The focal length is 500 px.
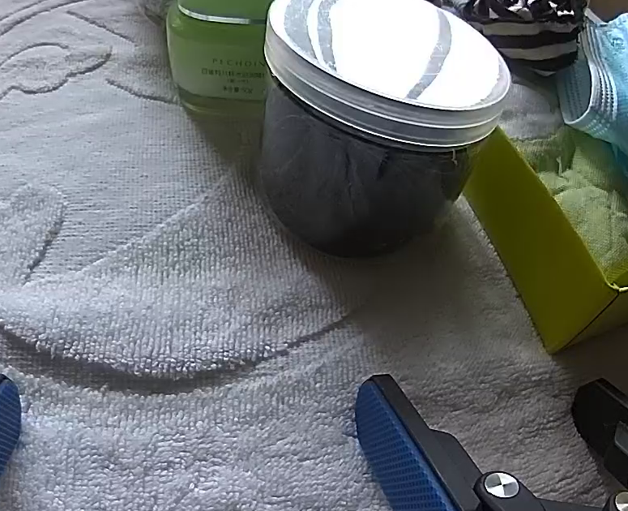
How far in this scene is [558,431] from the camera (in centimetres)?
13.0

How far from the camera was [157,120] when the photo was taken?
0.176m

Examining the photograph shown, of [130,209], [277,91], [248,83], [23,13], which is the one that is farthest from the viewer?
[23,13]

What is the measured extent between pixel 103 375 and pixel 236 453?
3.9 cm

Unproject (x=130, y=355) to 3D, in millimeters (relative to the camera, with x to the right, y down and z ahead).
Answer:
(-45, 26, 118)

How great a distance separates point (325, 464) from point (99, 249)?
0.088m

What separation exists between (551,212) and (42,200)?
0.516 feet

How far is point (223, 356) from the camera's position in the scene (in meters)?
0.125

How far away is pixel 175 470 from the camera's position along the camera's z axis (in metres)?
0.104

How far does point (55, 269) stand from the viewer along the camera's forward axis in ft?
0.425

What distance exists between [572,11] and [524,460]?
6.08 inches

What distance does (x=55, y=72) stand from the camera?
0.184 meters

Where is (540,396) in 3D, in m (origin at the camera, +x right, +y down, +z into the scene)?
(0.071, 0.041, 0.137)

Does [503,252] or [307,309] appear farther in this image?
[503,252]

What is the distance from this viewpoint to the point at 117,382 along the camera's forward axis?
0.114 meters

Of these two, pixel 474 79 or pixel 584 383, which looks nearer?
pixel 474 79

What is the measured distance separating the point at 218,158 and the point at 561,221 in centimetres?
11.4

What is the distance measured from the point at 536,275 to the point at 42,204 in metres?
0.158

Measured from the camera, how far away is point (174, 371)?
0.389 ft

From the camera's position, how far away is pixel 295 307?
0.454 feet

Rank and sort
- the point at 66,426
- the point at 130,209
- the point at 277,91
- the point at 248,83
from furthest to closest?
the point at 248,83
the point at 130,209
the point at 277,91
the point at 66,426

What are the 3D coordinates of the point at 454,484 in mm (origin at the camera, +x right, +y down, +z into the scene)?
(27, 39, 80)
